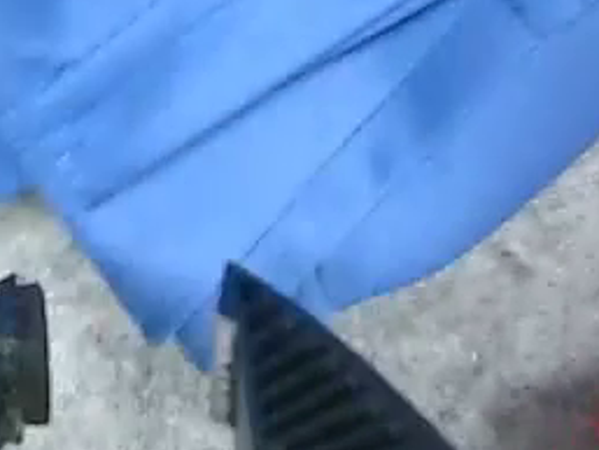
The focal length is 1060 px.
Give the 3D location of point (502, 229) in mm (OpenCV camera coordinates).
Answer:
(30, 1, 170)

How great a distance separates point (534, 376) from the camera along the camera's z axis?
0.183 meters

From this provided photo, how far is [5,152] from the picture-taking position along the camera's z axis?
14.7 centimetres

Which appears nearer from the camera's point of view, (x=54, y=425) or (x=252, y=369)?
(x=252, y=369)

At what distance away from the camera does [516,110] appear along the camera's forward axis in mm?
155

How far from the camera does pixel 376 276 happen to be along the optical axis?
161mm

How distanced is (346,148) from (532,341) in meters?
0.048

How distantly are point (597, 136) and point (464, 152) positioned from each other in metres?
0.020

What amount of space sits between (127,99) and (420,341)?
0.064 meters

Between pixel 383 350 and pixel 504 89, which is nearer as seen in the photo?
pixel 504 89

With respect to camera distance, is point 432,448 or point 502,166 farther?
point 502,166

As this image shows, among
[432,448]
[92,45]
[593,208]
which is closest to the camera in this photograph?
[432,448]

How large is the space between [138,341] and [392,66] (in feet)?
0.194

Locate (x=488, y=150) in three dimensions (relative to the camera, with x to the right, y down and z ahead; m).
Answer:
(0.026, -0.011, 0.157)

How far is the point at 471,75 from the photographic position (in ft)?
0.503

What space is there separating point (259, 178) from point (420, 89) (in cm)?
2.6

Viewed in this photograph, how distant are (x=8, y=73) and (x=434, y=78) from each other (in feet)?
0.197

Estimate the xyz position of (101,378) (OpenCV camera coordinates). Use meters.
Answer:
(-0.032, 0.025, 0.173)

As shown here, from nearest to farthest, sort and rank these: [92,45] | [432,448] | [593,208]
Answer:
[432,448] < [92,45] < [593,208]

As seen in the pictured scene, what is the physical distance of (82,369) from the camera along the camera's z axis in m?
0.171

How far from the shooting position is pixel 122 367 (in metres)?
0.172

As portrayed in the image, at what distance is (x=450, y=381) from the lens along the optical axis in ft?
0.597

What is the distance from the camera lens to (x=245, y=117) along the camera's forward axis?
0.152 m
